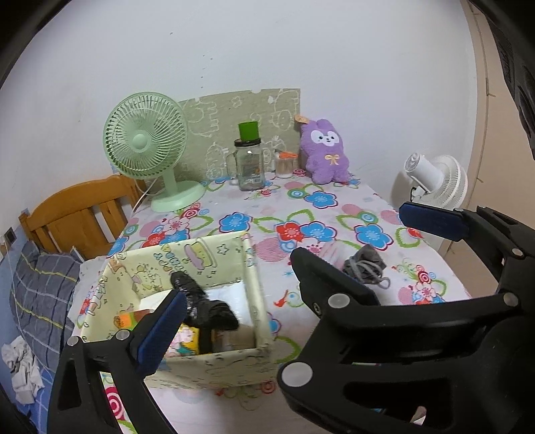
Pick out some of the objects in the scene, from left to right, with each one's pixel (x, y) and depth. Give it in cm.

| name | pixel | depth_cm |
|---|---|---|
| yellow storage box | [128, 277] | 23.5 |
| green electric fan | [145, 135] | 34.2 |
| glass mason jar | [245, 164] | 51.2 |
| small clear container | [286, 162] | 58.4 |
| white cloth | [295, 211] | 45.8 |
| purple plush toy | [326, 161] | 54.1 |

